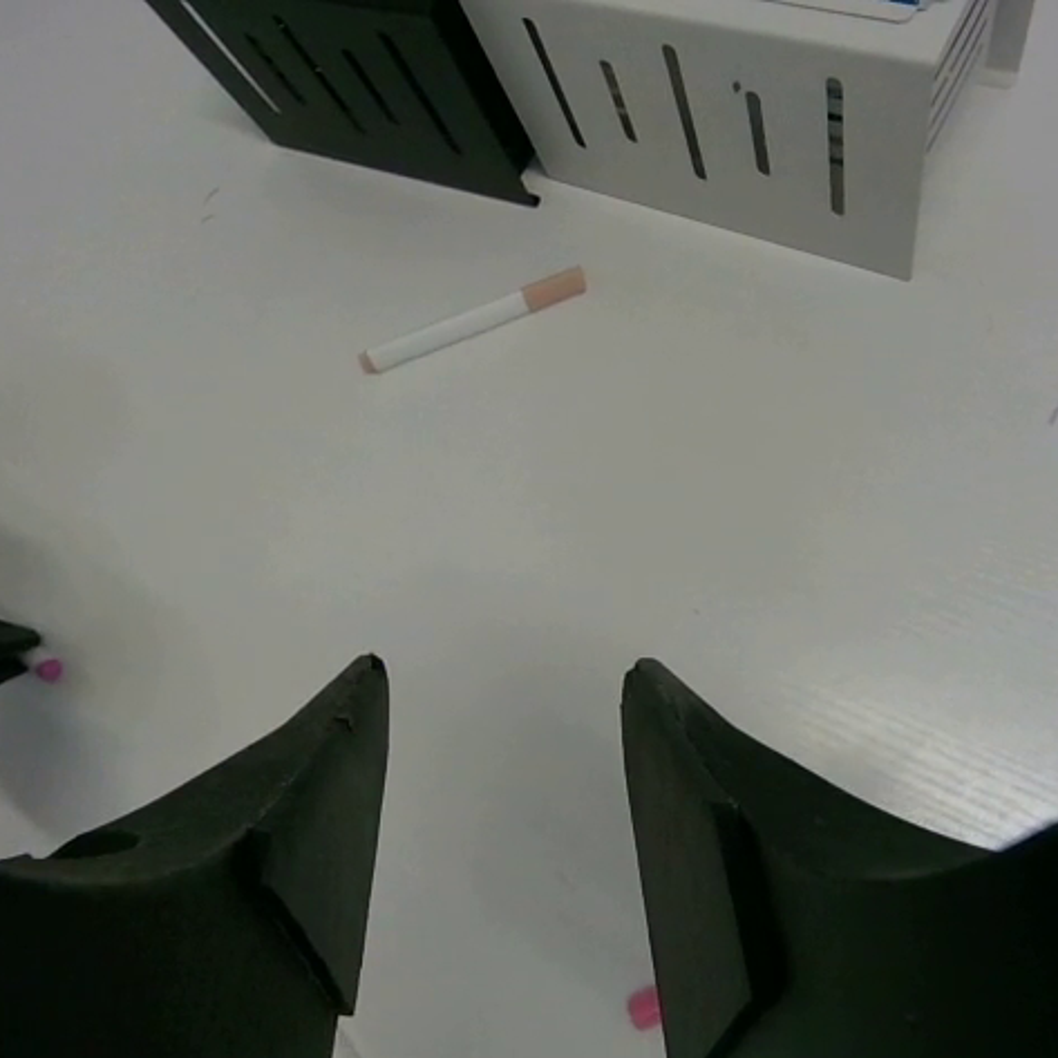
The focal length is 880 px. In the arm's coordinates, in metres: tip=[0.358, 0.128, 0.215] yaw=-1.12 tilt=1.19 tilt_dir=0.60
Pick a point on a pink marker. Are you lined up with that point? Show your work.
Pink marker: at (45, 665)
Going straight down, the gripper lands at: (710, 761)
Offset right in the image ≈ -0.357 m
Offset up in the image ≈ 0.062 m
Image right, in the arm's axes = (cos(yaw), sin(yaw)) = (cos(-1.12), sin(-1.12)) = (0.436, -0.900)
Image up, in the arm's axes = (-sin(yaw), cos(yaw)) = (0.900, 0.436)
Move = offset right · image right + offset up · image up = -0.357 · (0.436, -0.900) + 0.062 · (0.900, 0.436) = (-0.100, 0.348) m
Target = tip + move = (0.358, 0.128) + (-0.100, 0.348) = (0.258, 0.476) m
Length of the move = √((-0.100)² + 0.348²) = 0.362 m
Lined up (within 0.02 m)? 0.362 ≥ 0.02, so no
